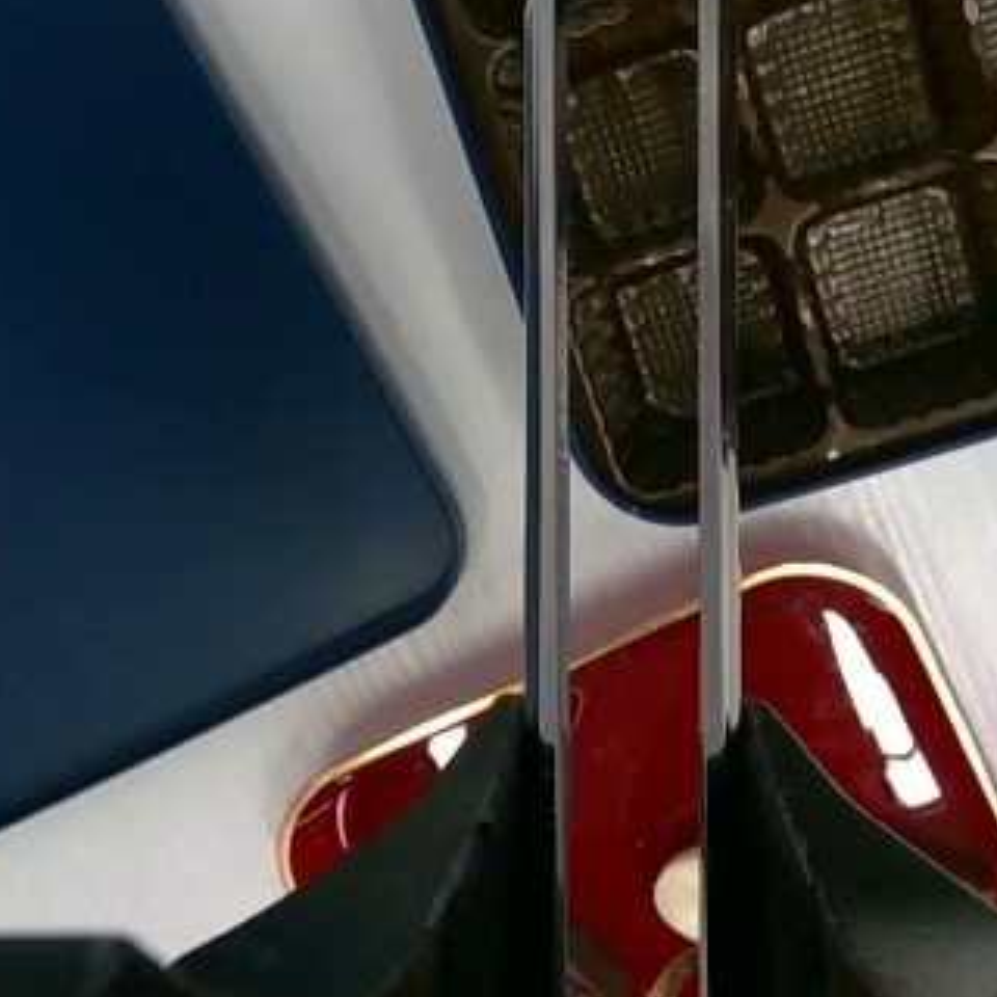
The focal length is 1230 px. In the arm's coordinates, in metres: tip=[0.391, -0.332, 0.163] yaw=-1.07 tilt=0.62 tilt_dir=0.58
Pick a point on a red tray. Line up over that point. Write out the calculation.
Red tray: at (833, 652)
Going straight down, the gripper lands at: (672, 501)
Offset right in the image ≈ 0.039 m
Offset up in the image ≈ -0.036 m
Image right, in the arm's axes = (cos(yaw), sin(yaw)) = (cos(-1.07), sin(-1.07)) = (0.480, -0.877)
Image up, in the arm's axes = (-sin(yaw), cos(yaw)) = (0.877, 0.480)
Move = offset right · image right + offset up · image up = 0.039 · (0.480, -0.877) + (-0.036) · (0.877, 0.480) = (-0.013, -0.051) m
New position = tip + move = (0.391, -0.332) + (-0.013, -0.051) = (0.378, -0.383) m
Distance to move = √((-0.013)² + (-0.051)²) = 0.053 m
Already lined up (within 0.02 m)? 0.053 ≥ 0.02, so no
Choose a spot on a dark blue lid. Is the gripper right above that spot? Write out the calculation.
Dark blue lid: at (45, 472)
Going straight down, the gripper lands at: (672, 501)
Offset right in the image ≈ -0.153 m
Offset up in the image ≈ 0.004 m
Image right, in the arm's axes = (cos(yaw), sin(yaw)) = (cos(-1.07), sin(-1.07)) = (0.480, -0.877)
Image up, in the arm's axes = (-sin(yaw), cos(yaw)) = (0.877, 0.480)
Move = offset right · image right + offset up · image up = -0.153 · (0.480, -0.877) + 0.004 · (0.877, 0.480) = (-0.070, 0.136) m
New position = tip + move = (0.391, -0.332) + (-0.070, 0.136) = (0.321, -0.196) m
Distance to move = √((-0.070)² + 0.136²) = 0.153 m
Lined up (within 0.02 m)? 0.153 ≥ 0.02, so no
